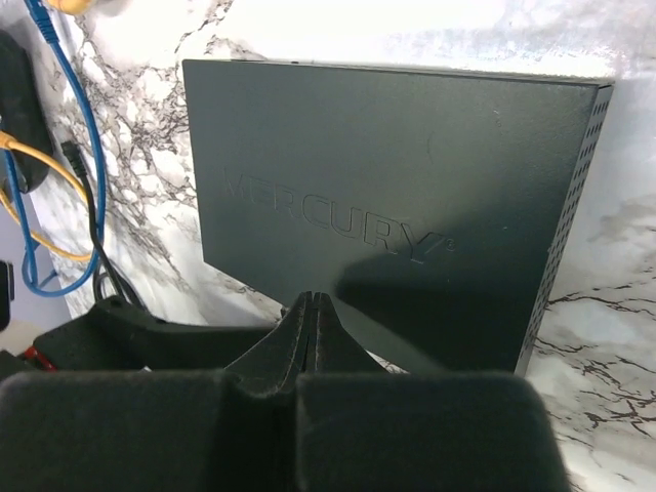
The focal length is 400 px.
From the camera's viewpoint, the farther of the spot at (544, 264) and the spot at (83, 387) is the spot at (544, 264).
A string stretched from the spot at (422, 112) to the spot at (92, 345) would measure 22.9 cm.
In camera coordinates, the spot at (221, 362) has a depth of 23.7 cm.
Of the spot at (350, 245) and the spot at (422, 112), the one sitting further away is the spot at (350, 245).
Looking through the camera, the spot at (92, 345) is about 23.4 cm away.
The picture puts the spot at (606, 447) at a depth of 13.2 cm.
